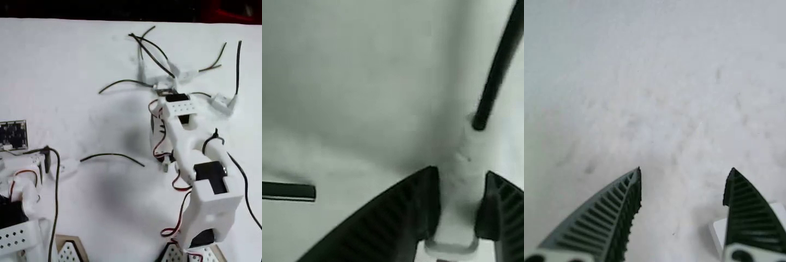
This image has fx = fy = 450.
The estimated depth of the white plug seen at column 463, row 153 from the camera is 4.6 inches.
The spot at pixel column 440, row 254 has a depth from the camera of 4.9 inches.
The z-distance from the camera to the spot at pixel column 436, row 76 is 4.1 inches.
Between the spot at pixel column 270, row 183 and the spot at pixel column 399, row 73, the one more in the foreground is the spot at pixel column 399, row 73.
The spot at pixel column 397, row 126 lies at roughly 4.6 inches from the camera.
